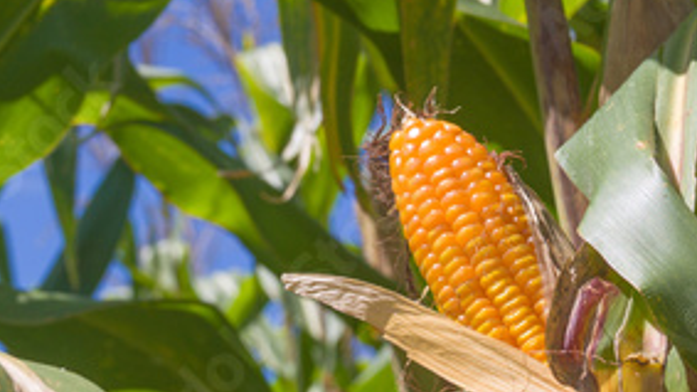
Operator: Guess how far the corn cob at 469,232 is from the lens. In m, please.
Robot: Approx. 0.945 m
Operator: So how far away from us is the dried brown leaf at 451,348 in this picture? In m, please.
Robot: Approx. 0.913 m
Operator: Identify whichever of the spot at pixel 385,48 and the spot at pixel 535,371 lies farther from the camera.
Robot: The spot at pixel 385,48
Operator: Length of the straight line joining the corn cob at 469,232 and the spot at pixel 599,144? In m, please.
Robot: Approx. 0.098 m
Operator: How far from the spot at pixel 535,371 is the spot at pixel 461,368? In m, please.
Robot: Approx. 0.040 m
